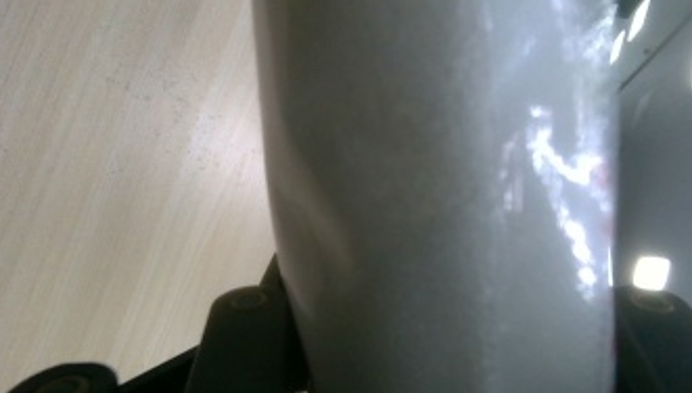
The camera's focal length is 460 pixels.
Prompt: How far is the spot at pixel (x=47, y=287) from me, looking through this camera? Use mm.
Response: about 195 millimetres

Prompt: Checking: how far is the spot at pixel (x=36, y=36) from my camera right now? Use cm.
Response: about 17.0 centimetres

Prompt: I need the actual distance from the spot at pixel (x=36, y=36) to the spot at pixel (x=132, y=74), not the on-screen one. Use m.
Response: about 0.041 metres

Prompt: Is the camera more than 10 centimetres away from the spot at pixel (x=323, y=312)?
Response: no

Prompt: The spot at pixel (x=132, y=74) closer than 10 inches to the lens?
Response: yes

